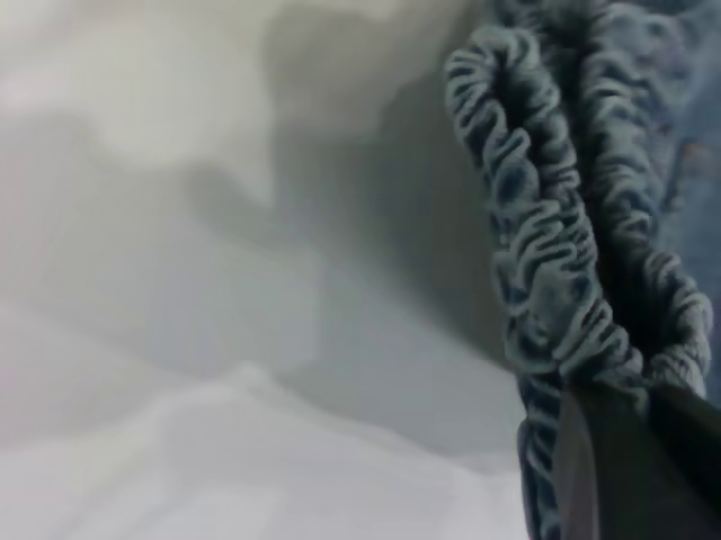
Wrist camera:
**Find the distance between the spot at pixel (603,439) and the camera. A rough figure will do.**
About 10 centimetres

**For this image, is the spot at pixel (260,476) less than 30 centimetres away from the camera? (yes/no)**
Yes

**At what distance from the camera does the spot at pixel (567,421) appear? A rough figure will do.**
About 12 centimetres

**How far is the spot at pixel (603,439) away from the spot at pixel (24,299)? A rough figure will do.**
About 12 centimetres

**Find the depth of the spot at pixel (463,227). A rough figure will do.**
About 22 centimetres

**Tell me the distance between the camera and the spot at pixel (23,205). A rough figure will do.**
About 15 centimetres

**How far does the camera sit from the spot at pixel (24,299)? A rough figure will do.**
About 15 centimetres

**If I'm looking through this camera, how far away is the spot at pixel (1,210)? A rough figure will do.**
About 14 centimetres

